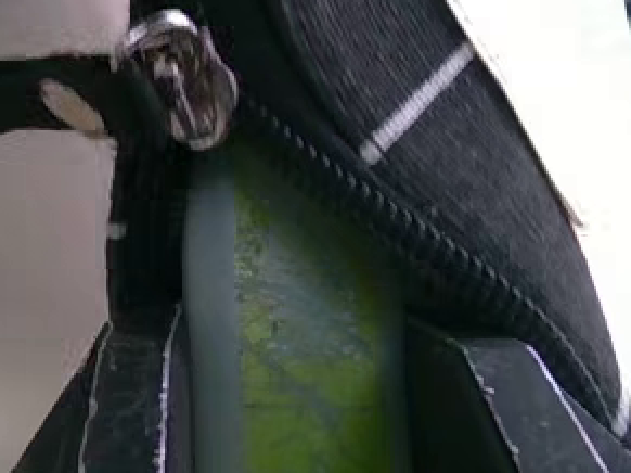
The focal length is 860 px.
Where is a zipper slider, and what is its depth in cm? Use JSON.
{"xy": [187, 87], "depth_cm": 8.5}
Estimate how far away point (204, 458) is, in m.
0.08
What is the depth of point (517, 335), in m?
0.09
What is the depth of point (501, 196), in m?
0.09
